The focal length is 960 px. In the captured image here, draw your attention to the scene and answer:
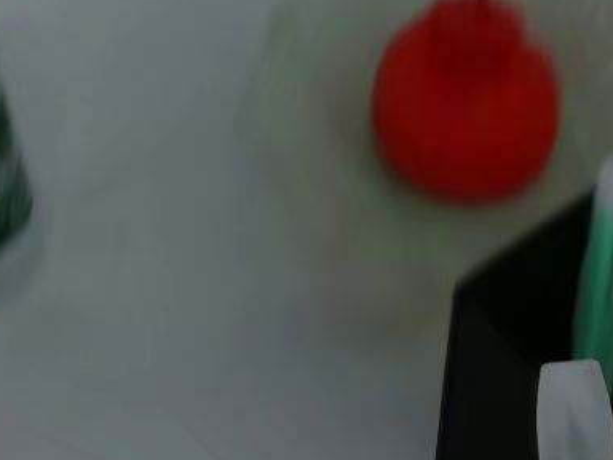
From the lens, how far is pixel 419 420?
37.7 centimetres

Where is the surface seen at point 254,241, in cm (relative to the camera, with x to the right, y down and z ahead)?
(-2.3, 0.5, 43.8)

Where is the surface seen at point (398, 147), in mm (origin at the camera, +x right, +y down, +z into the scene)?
(41, -37, 431)

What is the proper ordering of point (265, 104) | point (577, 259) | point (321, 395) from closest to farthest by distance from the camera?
point (577, 259) → point (321, 395) → point (265, 104)

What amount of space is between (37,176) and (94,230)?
1.84 inches

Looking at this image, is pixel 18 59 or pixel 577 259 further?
pixel 18 59

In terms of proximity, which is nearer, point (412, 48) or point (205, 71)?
point (412, 48)

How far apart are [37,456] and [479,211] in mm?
213

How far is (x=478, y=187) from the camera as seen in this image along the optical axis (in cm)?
42.3

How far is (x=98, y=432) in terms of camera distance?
14.95 inches

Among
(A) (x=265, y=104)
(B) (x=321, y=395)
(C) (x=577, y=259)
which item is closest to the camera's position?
(C) (x=577, y=259)

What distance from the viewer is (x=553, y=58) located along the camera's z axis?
0.48 m

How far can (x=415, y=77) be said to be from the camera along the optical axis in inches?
16.55

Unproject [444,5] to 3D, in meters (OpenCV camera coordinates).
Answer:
(0.060, -0.098, 0.416)

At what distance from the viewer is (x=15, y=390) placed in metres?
0.39

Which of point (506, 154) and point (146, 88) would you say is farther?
point (146, 88)

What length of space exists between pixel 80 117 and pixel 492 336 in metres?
0.29

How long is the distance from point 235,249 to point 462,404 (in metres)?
0.16

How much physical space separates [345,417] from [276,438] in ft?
0.09

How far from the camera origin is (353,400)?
1.258 ft

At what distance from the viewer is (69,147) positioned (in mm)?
479

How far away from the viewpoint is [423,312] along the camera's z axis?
1.342ft

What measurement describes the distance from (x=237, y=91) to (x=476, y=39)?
0.14 metres
